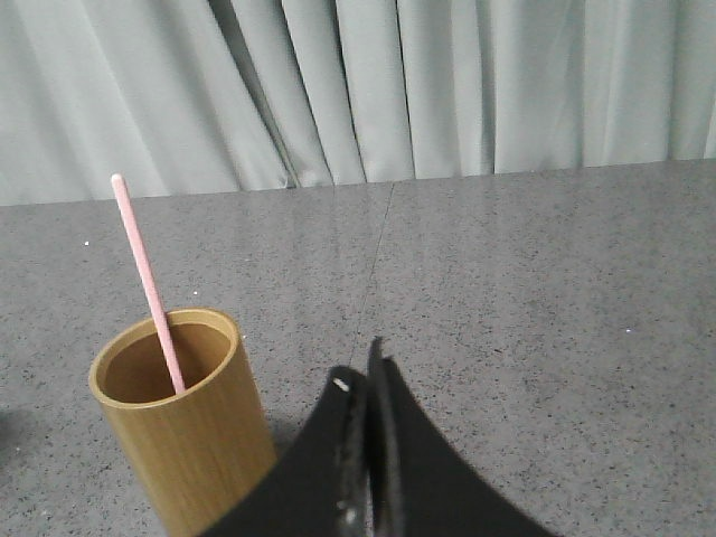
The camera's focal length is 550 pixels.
the bamboo cylinder left-right relation to gripper = Left
the pink chopstick left/right from fingers = Left 12.6 cm
the pink chopstick ahead of fingertips along the gripper's axis = 18.1 cm
end effector advance needed to reach the bamboo cylinder = 13.6 cm
tool-frame up/down offset to the bamboo cylinder = Down 12.3 cm
